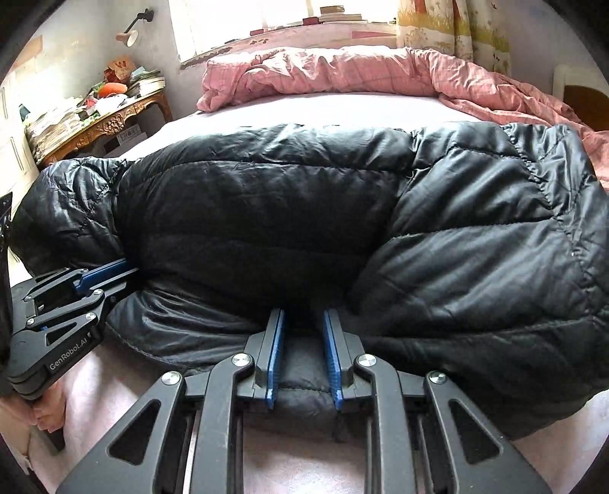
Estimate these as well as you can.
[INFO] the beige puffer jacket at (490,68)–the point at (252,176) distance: not visible
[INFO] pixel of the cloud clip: cloud clip not found
